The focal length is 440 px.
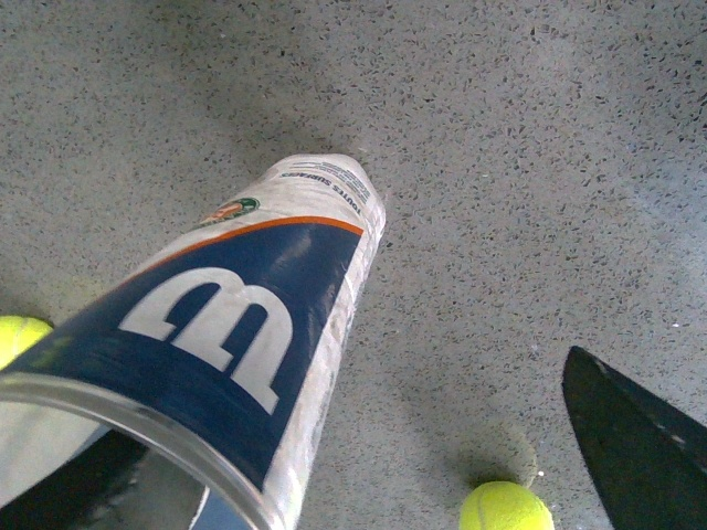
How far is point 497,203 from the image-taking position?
25.0 centimetres

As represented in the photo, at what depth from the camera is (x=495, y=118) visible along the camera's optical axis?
9.09 inches

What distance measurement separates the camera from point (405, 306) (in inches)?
11.35

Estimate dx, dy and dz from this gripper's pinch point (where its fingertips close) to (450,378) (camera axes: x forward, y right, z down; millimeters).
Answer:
(205, 59, 53)

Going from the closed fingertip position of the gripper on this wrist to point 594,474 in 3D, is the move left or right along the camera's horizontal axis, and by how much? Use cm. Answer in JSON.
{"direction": "right", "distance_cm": 4.0}

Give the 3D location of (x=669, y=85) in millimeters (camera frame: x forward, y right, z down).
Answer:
(212, 154, -90)

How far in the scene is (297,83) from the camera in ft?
0.784

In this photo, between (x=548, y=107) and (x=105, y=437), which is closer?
(x=105, y=437)

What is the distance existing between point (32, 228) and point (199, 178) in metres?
0.140

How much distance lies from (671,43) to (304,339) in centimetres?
22.9

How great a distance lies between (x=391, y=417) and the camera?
13.09 inches

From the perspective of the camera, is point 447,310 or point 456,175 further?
point 447,310

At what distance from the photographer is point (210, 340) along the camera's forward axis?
0.259 ft

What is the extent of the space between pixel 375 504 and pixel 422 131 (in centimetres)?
31.2

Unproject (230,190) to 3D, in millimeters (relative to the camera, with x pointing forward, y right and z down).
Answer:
(273, -76, -50)

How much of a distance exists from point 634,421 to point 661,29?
0.210 m

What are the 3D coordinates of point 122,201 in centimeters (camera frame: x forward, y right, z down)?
(28.8, -15.2, -4.6)

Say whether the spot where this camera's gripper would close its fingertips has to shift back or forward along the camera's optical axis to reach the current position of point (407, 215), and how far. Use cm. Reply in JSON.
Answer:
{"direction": "forward", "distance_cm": 16.0}

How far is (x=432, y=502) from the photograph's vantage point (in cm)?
36.7

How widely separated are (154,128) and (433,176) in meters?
0.168

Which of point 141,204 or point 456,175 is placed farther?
point 141,204

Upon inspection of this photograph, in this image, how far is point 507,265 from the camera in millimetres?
265

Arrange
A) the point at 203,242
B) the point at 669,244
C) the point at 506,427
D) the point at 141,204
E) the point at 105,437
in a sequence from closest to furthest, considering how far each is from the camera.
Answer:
the point at 105,437, the point at 203,242, the point at 669,244, the point at 141,204, the point at 506,427

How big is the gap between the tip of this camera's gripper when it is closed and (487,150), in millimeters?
174

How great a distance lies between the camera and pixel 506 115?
0.752 feet

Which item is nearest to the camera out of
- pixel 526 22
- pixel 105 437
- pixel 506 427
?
pixel 105 437

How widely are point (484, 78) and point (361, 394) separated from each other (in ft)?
0.735
